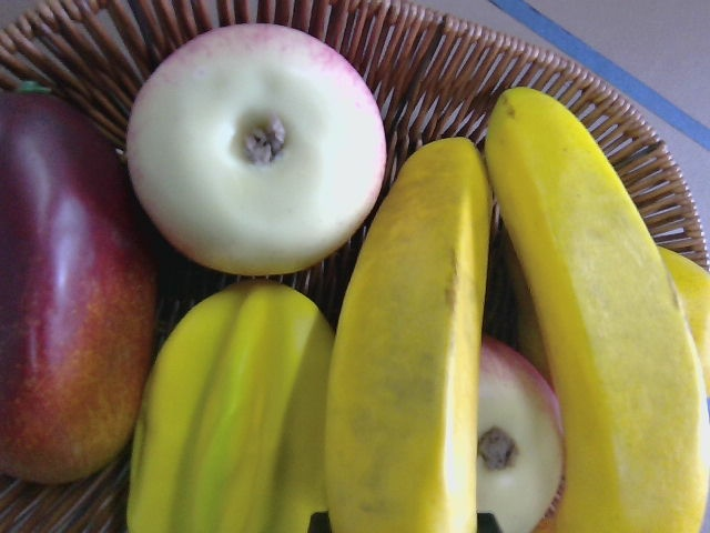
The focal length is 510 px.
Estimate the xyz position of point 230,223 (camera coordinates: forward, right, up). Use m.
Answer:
(0.142, -0.035, 0.011)

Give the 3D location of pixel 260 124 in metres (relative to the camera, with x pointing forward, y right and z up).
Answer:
(0.141, -0.026, 0.038)

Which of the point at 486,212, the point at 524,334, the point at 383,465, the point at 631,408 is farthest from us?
the point at 524,334

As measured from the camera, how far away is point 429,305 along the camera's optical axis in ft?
0.441

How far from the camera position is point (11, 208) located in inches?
5.24

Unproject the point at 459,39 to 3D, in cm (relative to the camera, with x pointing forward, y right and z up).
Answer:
(19.1, 3.8, 8.4)

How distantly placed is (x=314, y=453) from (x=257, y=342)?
36mm

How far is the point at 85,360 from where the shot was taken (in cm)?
14.1

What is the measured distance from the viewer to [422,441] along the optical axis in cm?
12.0

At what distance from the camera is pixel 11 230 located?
0.133 meters

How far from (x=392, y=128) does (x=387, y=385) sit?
121 millimetres

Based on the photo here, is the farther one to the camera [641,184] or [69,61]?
[641,184]

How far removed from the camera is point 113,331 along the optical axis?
0.148 metres

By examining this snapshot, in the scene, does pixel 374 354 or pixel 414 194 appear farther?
pixel 414 194

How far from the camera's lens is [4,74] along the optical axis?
156 millimetres

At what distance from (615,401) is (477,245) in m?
0.058

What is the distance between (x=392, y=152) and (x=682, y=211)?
127 mm

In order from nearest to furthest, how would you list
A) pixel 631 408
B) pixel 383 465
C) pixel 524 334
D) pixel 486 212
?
pixel 383 465 → pixel 631 408 → pixel 486 212 → pixel 524 334

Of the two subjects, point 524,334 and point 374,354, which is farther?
point 524,334

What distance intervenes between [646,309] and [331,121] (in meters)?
0.104

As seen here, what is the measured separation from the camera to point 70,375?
139 mm

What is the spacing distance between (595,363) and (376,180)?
83 millimetres

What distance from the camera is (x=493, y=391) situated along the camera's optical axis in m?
0.164
